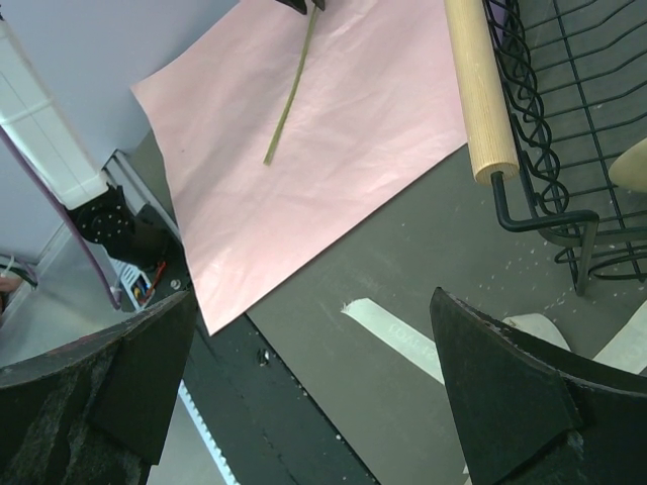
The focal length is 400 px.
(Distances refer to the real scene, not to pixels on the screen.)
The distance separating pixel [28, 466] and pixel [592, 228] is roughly 194 millimetres.
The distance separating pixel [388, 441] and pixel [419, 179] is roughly 251 millimetres.
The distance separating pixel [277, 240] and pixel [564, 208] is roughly 299 millimetres.
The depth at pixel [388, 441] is 341 millimetres.
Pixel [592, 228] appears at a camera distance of 163 millimetres.
